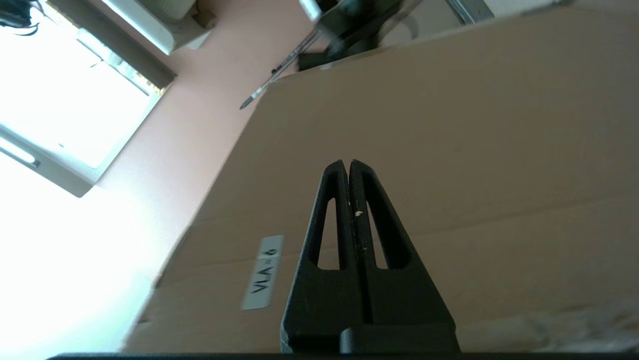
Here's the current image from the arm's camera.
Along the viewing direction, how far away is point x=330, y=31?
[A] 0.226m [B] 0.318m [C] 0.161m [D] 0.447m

D

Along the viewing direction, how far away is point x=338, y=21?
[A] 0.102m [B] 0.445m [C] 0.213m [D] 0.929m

B

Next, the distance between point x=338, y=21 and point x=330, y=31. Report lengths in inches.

0.7in

